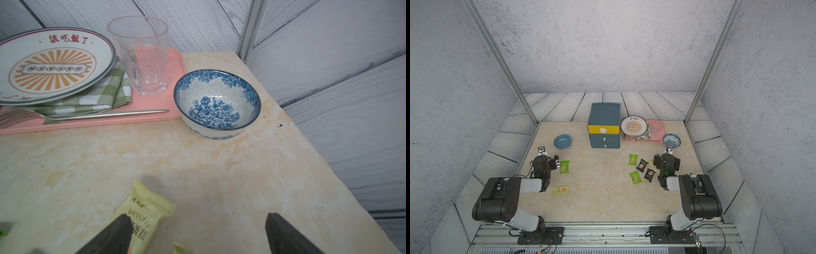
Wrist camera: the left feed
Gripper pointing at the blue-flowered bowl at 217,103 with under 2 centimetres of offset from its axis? no
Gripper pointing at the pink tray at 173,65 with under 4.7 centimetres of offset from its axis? no
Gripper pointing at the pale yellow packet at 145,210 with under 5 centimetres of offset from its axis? no
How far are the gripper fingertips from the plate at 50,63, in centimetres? Estimated at 34.8 centimetres.
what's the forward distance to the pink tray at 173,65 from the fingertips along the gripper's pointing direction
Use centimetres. About 28.0 centimetres along the axis.
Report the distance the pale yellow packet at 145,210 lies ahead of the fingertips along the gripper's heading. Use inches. Close to 1.0 inches.
